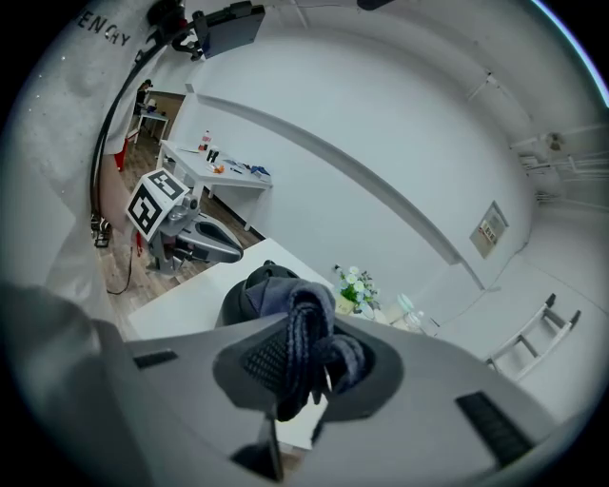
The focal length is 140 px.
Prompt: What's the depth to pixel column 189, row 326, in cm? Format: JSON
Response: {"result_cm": 22.4}

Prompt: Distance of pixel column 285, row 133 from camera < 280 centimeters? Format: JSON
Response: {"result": true}

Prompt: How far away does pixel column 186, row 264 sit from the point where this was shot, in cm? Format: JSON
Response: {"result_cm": 104.1}

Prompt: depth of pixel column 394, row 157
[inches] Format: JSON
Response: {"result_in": 44.7}

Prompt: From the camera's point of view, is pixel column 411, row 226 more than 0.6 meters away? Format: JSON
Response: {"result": true}

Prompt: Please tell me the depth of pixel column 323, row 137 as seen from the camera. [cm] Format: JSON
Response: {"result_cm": 127.4}

